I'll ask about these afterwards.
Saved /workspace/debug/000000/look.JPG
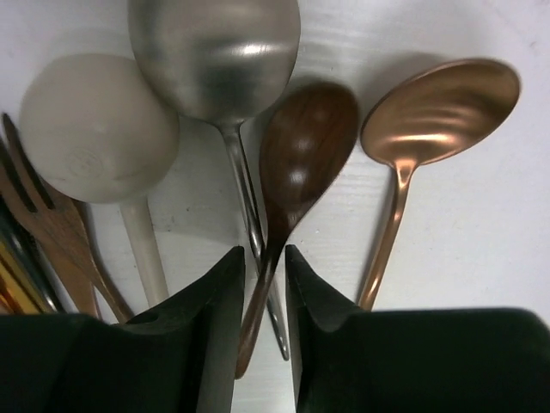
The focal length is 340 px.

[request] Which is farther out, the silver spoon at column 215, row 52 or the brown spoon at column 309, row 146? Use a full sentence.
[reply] Given the silver spoon at column 215, row 52 and the brown spoon at column 309, row 146, the farther one from the lens is the brown spoon.
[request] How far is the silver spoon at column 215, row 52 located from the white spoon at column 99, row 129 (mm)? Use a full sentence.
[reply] distance from the silver spoon at column 215, row 52 to the white spoon at column 99, row 129 is roughly 39 mm
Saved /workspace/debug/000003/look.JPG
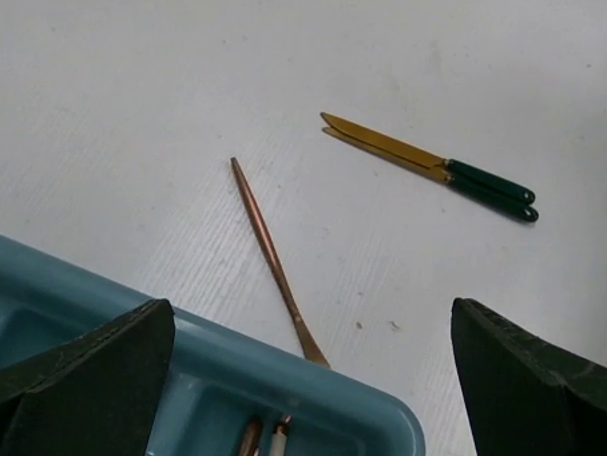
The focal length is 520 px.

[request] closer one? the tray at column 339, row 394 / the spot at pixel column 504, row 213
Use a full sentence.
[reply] Looking at the tray at column 339, row 394 and the spot at pixel column 504, row 213, what sits nearer the lens is the tray at column 339, row 394.
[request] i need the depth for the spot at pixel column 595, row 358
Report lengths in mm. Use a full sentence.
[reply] The z-distance from the camera to the spot at pixel column 595, row 358 is 402 mm.
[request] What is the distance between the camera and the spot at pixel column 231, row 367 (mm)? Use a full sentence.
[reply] The spot at pixel column 231, row 367 is at a depth of 286 mm.
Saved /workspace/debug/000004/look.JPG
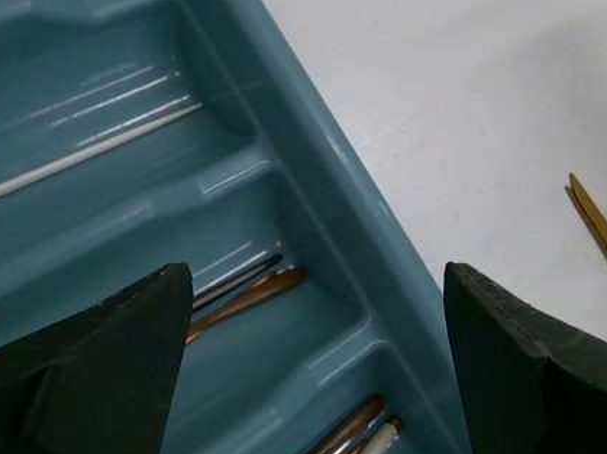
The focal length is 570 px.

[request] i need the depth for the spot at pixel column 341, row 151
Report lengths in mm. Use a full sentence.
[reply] The distance from the camera to the spot at pixel column 341, row 151 is 302 mm.
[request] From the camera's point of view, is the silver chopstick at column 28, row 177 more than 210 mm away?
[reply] Yes
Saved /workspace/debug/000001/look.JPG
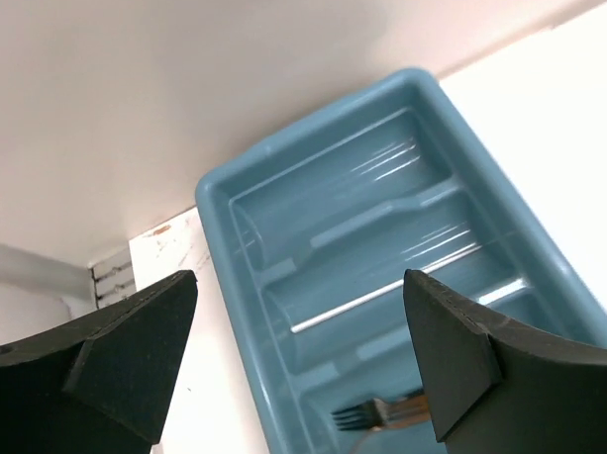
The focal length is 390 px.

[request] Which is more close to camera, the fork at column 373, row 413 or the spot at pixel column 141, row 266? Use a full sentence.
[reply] Out of the fork at column 373, row 413 and the spot at pixel column 141, row 266, closest to the camera is the fork at column 373, row 413.
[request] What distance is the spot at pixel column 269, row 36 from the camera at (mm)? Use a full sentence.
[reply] As far as I can tell, the spot at pixel column 269, row 36 is 369 mm from the camera.
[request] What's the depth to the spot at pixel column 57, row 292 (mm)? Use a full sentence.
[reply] From the viewpoint of this photo, the spot at pixel column 57, row 292 is 566 mm away.
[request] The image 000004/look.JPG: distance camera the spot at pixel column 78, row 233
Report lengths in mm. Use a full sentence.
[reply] The spot at pixel column 78, row 233 has a depth from the camera of 271 mm.
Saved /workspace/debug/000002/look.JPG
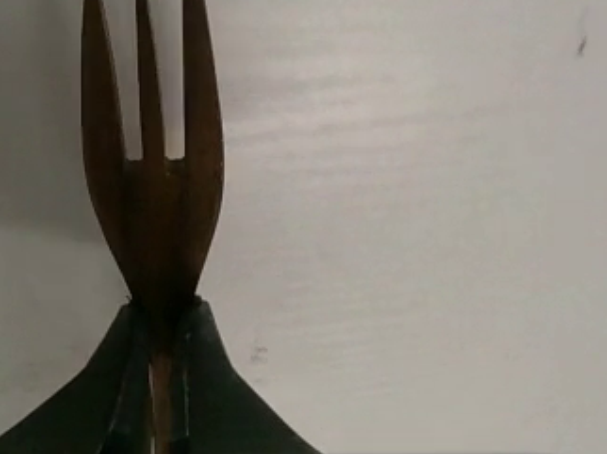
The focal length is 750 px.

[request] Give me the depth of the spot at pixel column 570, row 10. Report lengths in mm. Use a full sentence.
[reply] The estimated depth of the spot at pixel column 570, row 10 from the camera is 146 mm.
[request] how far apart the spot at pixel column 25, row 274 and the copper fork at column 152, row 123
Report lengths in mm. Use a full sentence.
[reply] From the spot at pixel column 25, row 274 to the copper fork at column 152, row 123 it is 52 mm.
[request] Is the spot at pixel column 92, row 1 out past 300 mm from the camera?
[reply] No
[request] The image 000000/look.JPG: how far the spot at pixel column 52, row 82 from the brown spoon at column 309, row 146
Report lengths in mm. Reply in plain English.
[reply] Straight-line distance, the spot at pixel column 52, row 82 to the brown spoon at column 309, row 146: 78 mm.
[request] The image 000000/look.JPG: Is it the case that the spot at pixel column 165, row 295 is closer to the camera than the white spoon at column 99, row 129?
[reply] No
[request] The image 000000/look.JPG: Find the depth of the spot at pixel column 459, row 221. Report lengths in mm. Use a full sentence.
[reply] The distance from the camera to the spot at pixel column 459, row 221 is 161 mm.
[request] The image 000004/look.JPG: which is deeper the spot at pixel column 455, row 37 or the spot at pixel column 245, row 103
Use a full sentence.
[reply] Between the spot at pixel column 455, row 37 and the spot at pixel column 245, row 103, the more distant from the lens is the spot at pixel column 455, row 37.
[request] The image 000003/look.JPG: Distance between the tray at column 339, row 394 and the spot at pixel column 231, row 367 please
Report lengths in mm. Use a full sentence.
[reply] The distance from the tray at column 339, row 394 to the spot at pixel column 231, row 367 is 60 mm.
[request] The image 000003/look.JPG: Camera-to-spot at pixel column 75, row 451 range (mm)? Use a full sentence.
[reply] As far as I can tell, the spot at pixel column 75, row 451 is 95 mm from the camera.
